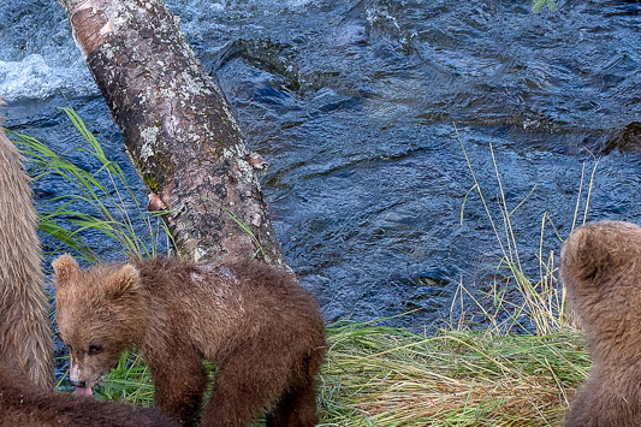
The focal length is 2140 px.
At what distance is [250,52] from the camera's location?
16761 millimetres

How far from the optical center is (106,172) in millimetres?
14924

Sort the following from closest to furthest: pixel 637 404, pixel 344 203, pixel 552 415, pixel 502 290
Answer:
pixel 637 404 → pixel 552 415 → pixel 502 290 → pixel 344 203

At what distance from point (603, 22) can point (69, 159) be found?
4.43m

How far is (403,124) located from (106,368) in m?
6.69

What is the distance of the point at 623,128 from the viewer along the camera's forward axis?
1465cm

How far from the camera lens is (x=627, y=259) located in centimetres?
774

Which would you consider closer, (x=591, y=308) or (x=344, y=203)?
(x=591, y=308)

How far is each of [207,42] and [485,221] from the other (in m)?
4.13

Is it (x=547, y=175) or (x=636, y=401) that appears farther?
(x=547, y=175)

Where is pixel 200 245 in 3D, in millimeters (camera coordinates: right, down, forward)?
(-549, 148, 9784)

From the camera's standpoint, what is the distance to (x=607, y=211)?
43.8ft

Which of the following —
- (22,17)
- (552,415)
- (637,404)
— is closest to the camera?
(637,404)

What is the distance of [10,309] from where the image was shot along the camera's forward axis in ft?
28.1

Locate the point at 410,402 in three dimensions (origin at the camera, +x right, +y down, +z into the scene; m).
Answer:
(0.38, 0.79, 9.06)

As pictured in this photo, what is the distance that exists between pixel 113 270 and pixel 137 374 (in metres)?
1.43

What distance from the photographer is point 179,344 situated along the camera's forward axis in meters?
8.53

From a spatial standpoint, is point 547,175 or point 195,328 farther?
point 547,175

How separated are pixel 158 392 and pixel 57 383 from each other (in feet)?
8.85

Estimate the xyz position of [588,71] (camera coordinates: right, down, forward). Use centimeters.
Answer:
(195, -104, 1576)

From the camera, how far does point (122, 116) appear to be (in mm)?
10372

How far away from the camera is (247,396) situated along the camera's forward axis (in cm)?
823

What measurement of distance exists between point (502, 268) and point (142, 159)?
11.0 feet
